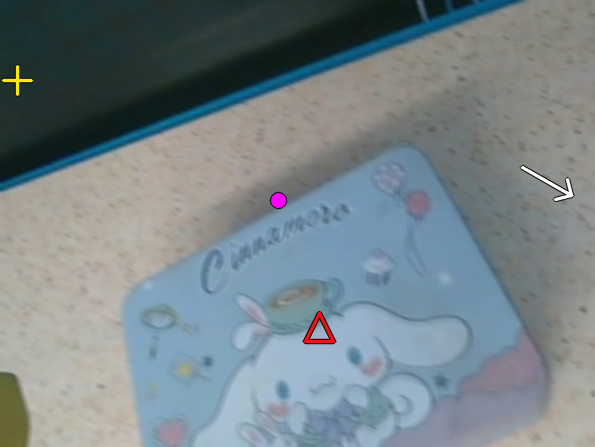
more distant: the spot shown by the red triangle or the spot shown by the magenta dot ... The spot shown by the magenta dot
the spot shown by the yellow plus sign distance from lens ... 42.2 centimeters
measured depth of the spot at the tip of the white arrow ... 31.5 centimeters
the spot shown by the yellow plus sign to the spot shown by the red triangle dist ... 30.7 centimeters
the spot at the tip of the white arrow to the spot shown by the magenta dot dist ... 17.8 centimeters
